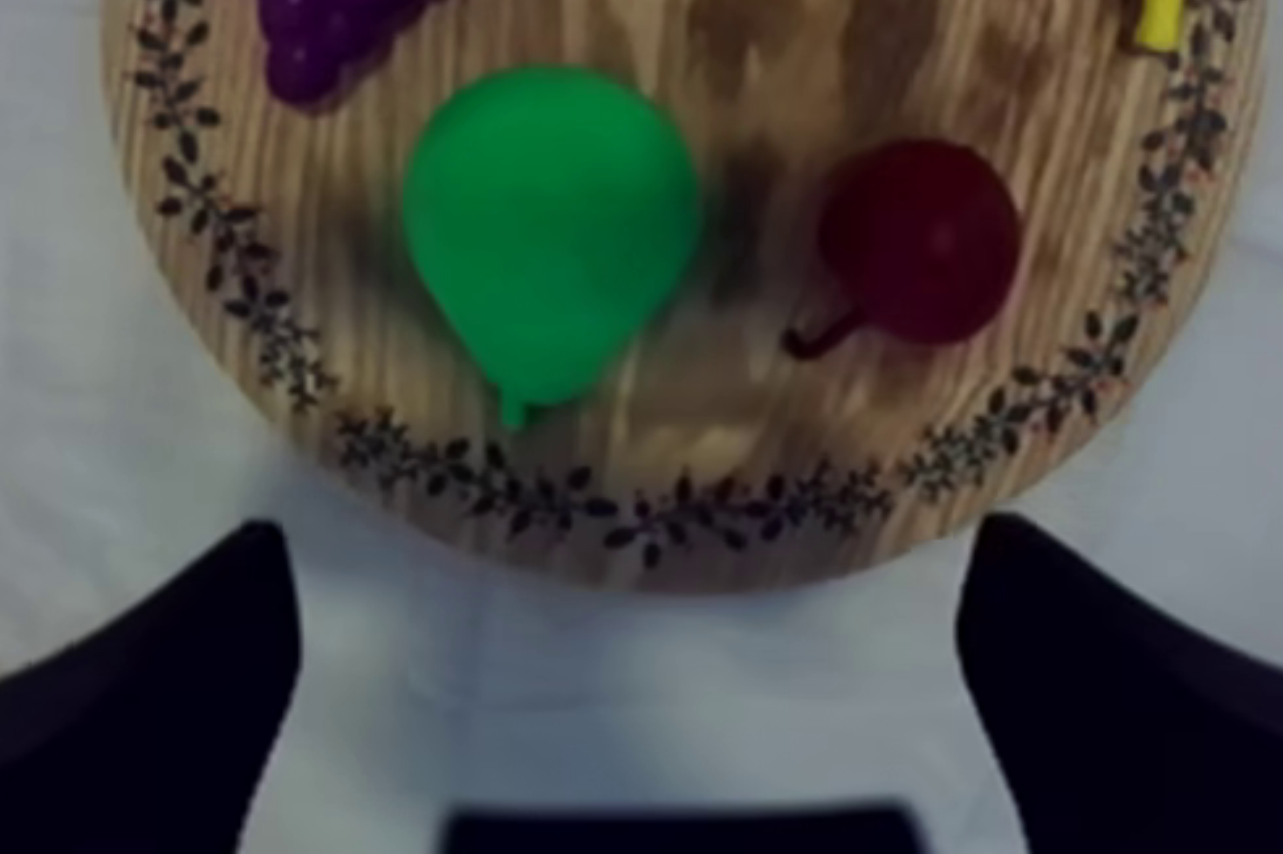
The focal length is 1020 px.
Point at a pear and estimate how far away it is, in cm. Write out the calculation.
Position in the image: (553, 203)
Opposite edges: (480, 83), (629, 341)
Size in pixels = √((629 − 480)² + (341 − 83)²) = 298 px
True size ≈ 6.8 cm
Depth = focal length × true size ÷ size in pixels = 1020 × 6.8 ÷ 298 = 23.3 cm
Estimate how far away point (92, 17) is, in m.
0.262
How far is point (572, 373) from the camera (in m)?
0.244
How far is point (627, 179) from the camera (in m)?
0.216
